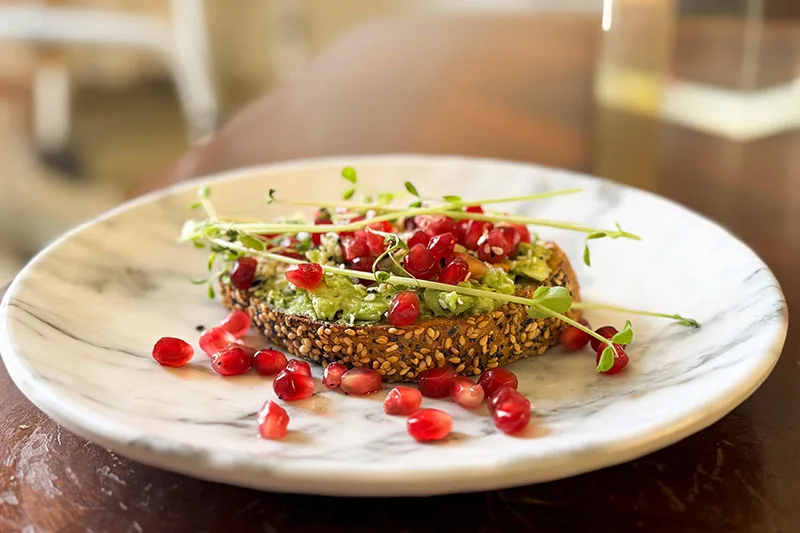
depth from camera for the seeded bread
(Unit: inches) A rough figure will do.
Around 17 in.

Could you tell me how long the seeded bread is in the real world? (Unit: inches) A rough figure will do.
Around 5 in.

